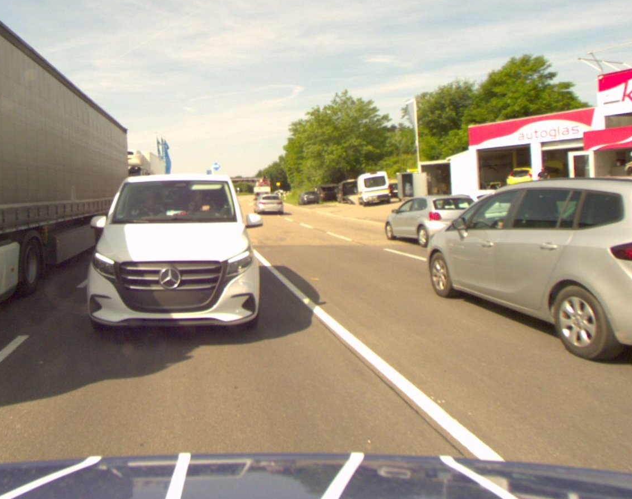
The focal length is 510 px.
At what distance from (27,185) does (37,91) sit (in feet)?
5.87

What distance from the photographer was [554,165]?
3805 cm

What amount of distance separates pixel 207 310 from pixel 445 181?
3969 centimetres

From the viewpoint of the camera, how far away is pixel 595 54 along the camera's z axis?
20.7 meters

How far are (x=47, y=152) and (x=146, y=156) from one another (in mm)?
15335

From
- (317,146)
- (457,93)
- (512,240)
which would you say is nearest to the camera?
(512,240)

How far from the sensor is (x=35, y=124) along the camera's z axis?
744 centimetres

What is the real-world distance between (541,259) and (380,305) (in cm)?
273

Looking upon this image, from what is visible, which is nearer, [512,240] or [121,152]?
[512,240]

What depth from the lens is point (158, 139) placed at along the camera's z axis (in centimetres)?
6876

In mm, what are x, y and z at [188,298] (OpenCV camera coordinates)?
(-1304, 496, 5029)

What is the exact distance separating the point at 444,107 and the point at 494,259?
1865 inches

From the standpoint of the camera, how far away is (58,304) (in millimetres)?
7419

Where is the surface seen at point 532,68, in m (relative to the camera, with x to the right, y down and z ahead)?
(15.81, -14.15, 43.57)

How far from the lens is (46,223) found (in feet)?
26.1

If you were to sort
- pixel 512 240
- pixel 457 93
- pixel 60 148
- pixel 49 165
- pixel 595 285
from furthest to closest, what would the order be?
pixel 457 93 → pixel 60 148 → pixel 49 165 → pixel 512 240 → pixel 595 285

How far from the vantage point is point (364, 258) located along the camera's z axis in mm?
13541

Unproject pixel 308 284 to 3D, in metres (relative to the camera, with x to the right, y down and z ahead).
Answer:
(-0.25, 0.62, 9.68)

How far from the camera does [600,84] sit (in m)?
21.3

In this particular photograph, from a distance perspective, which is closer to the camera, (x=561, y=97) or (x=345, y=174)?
(x=561, y=97)

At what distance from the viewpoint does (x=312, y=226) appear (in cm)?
2520

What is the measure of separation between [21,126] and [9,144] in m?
0.40

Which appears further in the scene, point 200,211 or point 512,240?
point 200,211
